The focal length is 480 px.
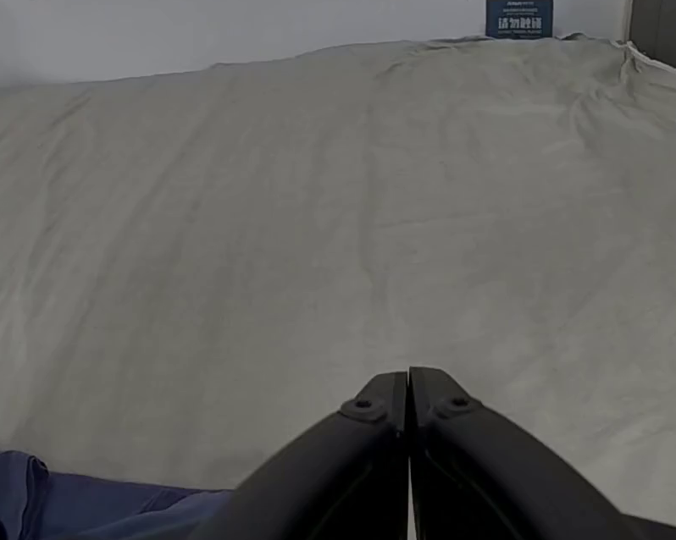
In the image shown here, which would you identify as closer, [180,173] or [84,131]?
[180,173]

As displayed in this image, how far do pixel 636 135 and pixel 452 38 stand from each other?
2.090 feet

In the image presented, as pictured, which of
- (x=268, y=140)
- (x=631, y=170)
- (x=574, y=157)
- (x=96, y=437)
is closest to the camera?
(x=96, y=437)

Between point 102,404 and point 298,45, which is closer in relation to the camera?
point 102,404

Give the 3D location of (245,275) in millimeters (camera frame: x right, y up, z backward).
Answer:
(-96, -8, -500)

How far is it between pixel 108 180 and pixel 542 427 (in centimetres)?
65.0

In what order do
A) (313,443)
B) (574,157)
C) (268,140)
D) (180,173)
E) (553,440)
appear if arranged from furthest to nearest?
(268,140), (180,173), (574,157), (553,440), (313,443)

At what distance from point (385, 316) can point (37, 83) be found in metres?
1.34

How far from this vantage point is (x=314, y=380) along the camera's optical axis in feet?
1.31

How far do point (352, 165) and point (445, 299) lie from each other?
26.6cm

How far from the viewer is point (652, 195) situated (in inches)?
19.14

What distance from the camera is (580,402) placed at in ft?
1.12

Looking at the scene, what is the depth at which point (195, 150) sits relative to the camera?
71.5cm

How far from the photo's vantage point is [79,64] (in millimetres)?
1159

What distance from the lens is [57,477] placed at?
342 millimetres

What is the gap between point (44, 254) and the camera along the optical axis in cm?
55.4

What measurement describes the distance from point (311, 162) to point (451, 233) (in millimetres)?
240

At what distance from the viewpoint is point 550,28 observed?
1021 mm

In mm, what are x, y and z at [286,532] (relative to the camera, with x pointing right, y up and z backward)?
(-8, -37, -63)

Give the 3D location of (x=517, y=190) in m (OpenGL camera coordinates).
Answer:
(0.213, 0.091, -0.540)

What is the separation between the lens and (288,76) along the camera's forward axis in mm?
931

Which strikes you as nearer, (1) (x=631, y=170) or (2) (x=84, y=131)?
(1) (x=631, y=170)

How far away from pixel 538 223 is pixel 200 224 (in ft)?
1.28
